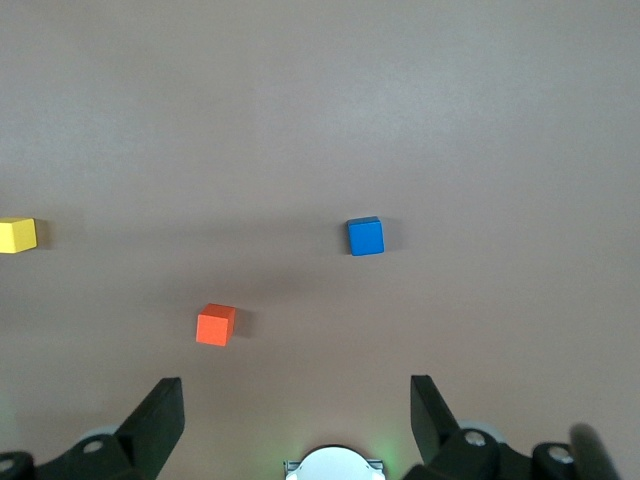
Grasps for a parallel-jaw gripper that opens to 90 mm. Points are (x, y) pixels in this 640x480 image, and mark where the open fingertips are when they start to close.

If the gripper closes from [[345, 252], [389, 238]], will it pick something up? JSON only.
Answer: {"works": true}

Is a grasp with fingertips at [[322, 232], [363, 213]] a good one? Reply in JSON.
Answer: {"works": false, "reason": "slips"}

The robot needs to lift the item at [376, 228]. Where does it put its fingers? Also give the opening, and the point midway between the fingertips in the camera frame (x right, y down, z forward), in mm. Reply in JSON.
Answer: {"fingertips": [[343, 237], [387, 231]], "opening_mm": 70, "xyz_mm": [67, -10, 613]}

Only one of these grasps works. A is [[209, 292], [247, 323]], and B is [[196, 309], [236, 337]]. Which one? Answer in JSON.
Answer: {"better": "B", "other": "slips"}

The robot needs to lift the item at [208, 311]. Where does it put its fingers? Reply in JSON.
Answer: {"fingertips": [[194, 317], [241, 329]]}

